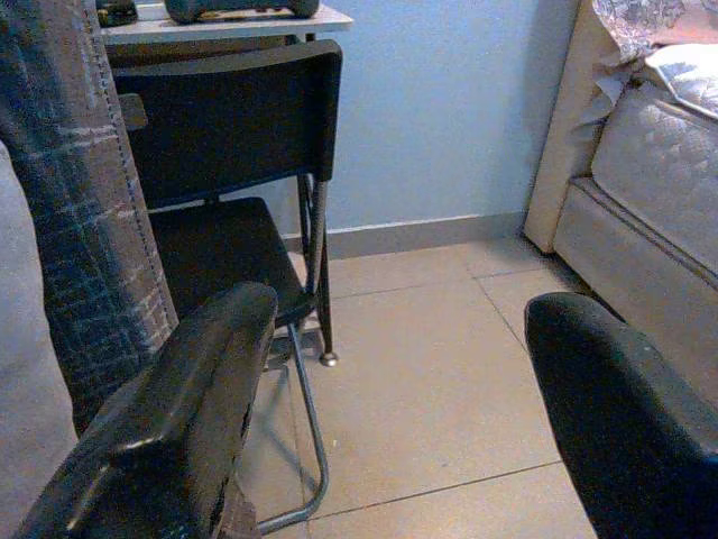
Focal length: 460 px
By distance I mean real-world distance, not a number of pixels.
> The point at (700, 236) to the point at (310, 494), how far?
909 mm
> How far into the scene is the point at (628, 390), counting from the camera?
67 mm
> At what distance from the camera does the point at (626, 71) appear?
1027 mm
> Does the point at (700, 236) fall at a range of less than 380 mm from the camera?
No
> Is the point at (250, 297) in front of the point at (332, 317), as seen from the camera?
Yes
